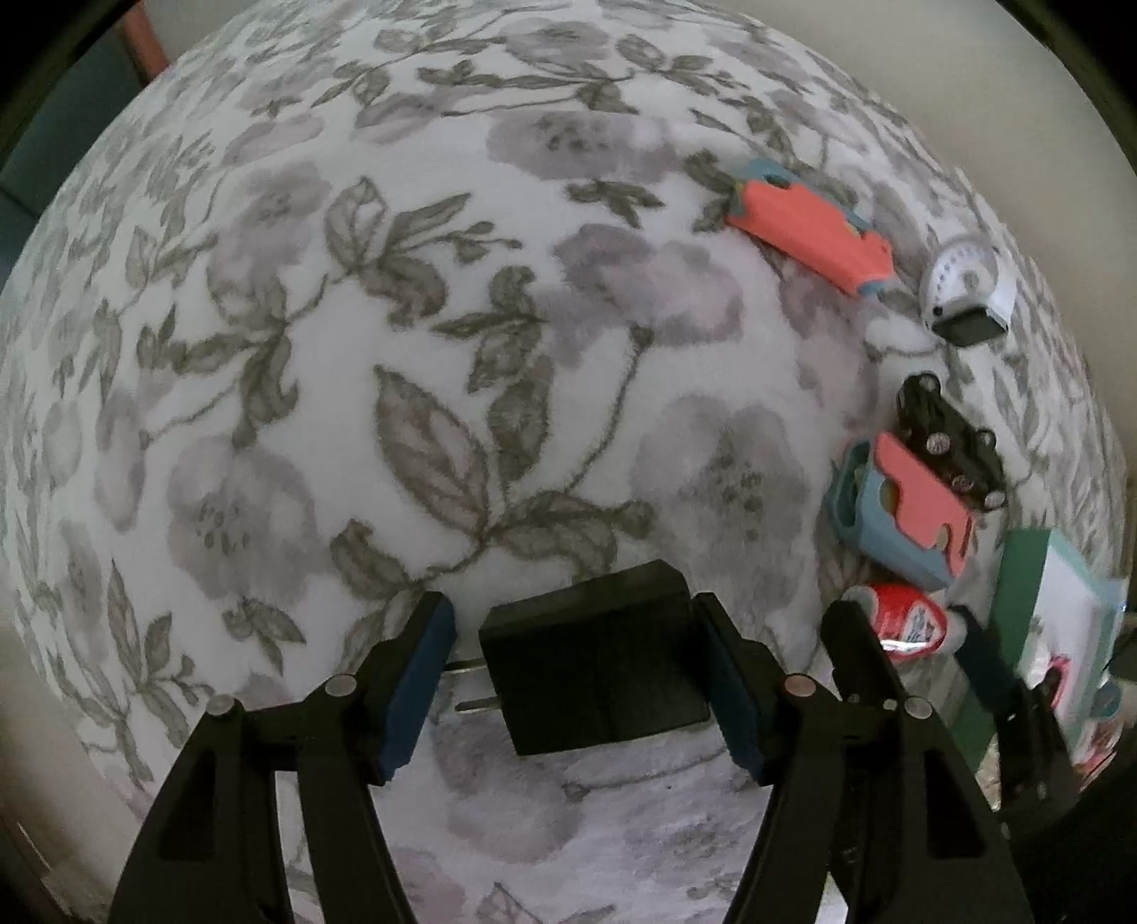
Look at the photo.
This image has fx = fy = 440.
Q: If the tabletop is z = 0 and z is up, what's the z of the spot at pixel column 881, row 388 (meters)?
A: It's 0.000 m up.
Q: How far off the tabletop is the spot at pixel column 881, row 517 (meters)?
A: Its height is 0.018 m.
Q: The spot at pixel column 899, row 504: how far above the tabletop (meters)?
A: Its height is 0.018 m.
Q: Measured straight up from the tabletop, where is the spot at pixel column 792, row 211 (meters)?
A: It's 0.018 m up.
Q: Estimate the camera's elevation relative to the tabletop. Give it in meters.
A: It's 0.123 m up.
